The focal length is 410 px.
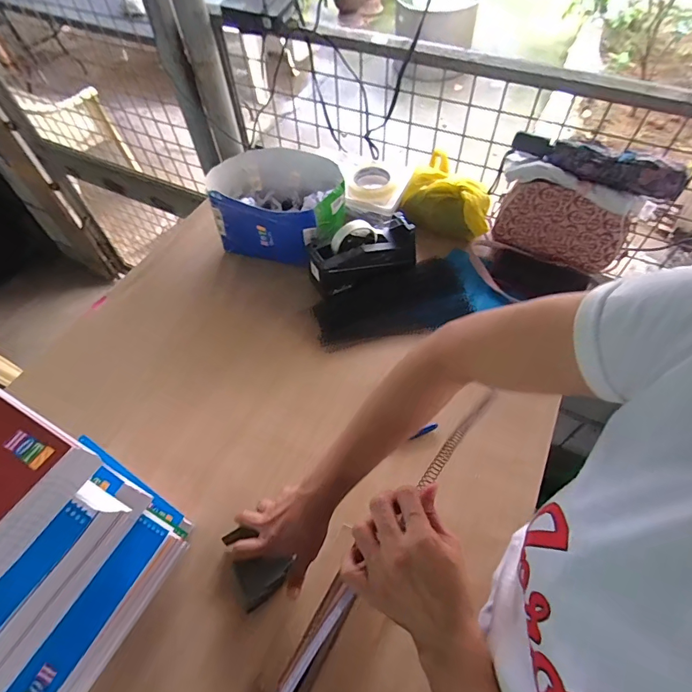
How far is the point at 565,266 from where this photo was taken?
2.868 feet

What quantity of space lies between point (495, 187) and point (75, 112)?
1.424 metres

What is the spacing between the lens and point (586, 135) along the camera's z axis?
801 millimetres

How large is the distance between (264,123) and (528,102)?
658 millimetres

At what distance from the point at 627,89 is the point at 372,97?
481mm

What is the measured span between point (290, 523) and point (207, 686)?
331 mm

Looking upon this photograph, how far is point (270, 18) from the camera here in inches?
32.16

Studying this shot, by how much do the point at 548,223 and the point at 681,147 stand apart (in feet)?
0.792

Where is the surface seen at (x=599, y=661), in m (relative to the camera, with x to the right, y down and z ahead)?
(0.128, 0.160, 0.209)

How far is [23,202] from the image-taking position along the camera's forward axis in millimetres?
2215

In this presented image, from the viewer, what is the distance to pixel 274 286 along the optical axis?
89.4 cm

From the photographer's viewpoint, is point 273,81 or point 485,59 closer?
point 485,59

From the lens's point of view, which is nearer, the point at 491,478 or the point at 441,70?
the point at 491,478

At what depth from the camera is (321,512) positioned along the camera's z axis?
486mm

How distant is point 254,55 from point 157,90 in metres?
0.365

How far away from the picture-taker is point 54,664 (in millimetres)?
416

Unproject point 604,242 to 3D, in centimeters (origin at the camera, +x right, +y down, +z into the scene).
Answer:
(50.6, -20.2, 80.9)

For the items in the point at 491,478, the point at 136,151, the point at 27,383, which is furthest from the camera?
the point at 136,151

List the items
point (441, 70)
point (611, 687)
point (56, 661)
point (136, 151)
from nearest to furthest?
point (611, 687)
point (56, 661)
point (441, 70)
point (136, 151)

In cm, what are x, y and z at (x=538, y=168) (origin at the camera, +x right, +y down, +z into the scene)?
(36.0, -33.3, 77.6)

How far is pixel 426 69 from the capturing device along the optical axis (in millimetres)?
806

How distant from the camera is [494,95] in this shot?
807 mm

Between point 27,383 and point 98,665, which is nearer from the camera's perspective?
point 98,665
